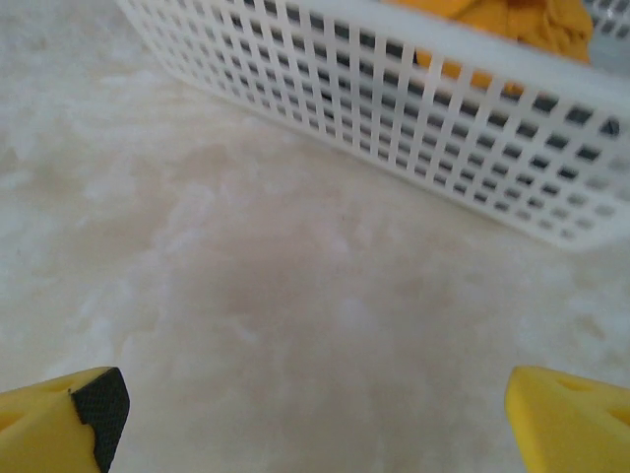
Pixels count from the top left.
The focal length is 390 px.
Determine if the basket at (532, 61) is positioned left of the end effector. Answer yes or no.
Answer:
no
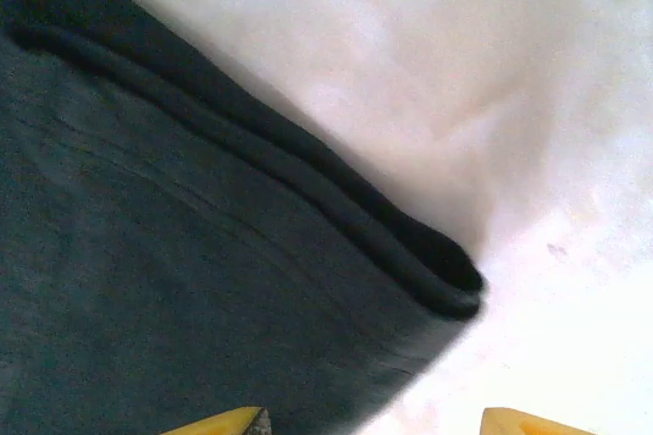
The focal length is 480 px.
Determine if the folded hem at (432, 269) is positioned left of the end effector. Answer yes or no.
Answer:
no
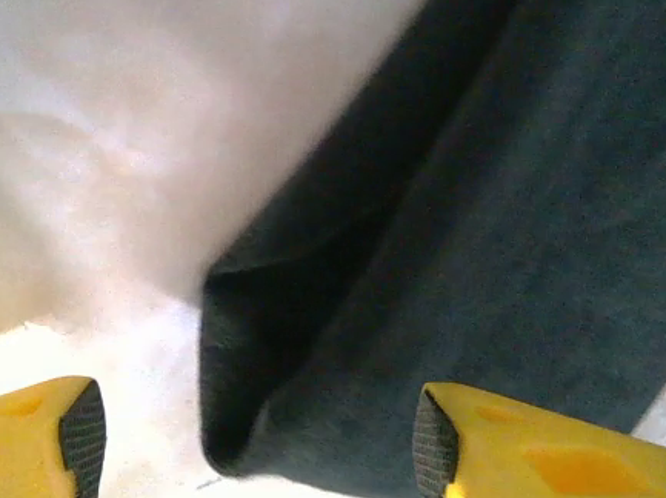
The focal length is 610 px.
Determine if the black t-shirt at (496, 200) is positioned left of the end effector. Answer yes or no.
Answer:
no
